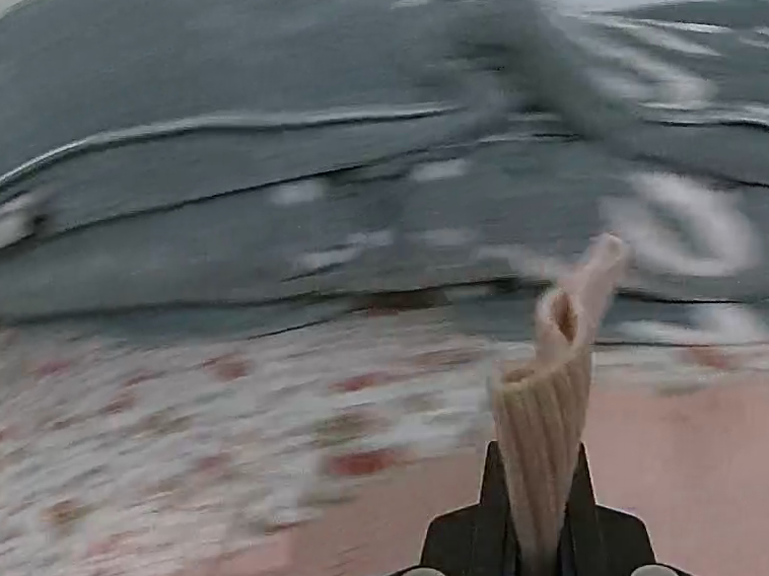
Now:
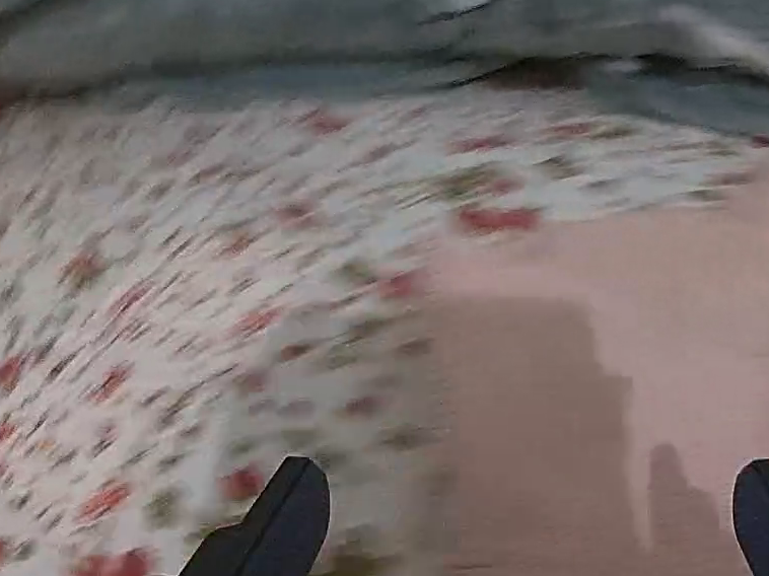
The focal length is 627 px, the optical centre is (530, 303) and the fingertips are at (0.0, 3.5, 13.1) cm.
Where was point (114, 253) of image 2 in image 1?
[89, 500]
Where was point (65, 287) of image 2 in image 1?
[57, 530]
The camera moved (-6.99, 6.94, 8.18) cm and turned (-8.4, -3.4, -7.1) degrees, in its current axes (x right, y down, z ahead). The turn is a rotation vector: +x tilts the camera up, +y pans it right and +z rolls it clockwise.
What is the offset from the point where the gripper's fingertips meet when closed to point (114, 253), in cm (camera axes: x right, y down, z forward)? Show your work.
In image 1: (89, 500)
Lens distortion: too large to triangulate
Depth ≈ 25.9 cm
Right of the camera ≈ -20.6 cm
Down from the camera ≈ -2.5 cm
From the fingertips = (right, down, depth) - fingertips = (-20.6, -2.5, 25.9) - (0.0, 3.5, 13.1) = (-20.6, -6.0, 12.8) cm
Between the fingers? no
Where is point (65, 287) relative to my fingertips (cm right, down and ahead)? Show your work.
In image 1: (57, 530)
Lens distortion: too large to triangulate
Depth ≈ 23.9 cm
Right of the camera ≈ -22.3 cm
Down from the camera ≈ -0.8 cm
From the fingertips = (right, down, depth) - fingertips = (-22.3, -0.8, 23.9) - (0.0, 3.5, 13.1) = (-22.3, -4.3, 10.8) cm
Between the fingers? no
